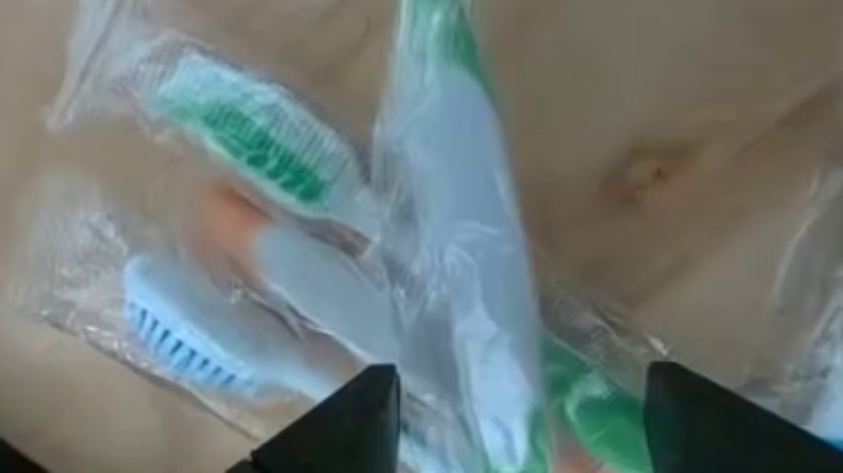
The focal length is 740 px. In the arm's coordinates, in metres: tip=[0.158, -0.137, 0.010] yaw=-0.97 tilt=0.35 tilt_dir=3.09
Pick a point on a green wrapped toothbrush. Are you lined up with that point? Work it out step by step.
Green wrapped toothbrush: at (478, 344)
Where the gripper would land: (524, 351)
Gap right in the image ~ -0.008 m
Gap up in the image ~ 0.001 m
Image right, in the arm's axes = (cos(yaw), sin(yaw)) = (cos(-0.97), sin(-0.97)) = (0.565, -0.825)
Image up, in the arm's axes = (-sin(yaw), cos(yaw)) = (0.825, 0.565)
Move = gap right * image right + gap up * image up = -0.008 * (0.565, -0.825) + 0.001 * (0.825, 0.565) = (-0.004, 0.007) m
New position = tip + move = (0.158, -0.137) + (-0.004, 0.007) = (0.154, -0.130) m
Distance to move = sqrt((-0.004)**2 + 0.007**2) = 0.008 m
Lined up (within 0.02 m)? 0.008 < 0.02, so yes
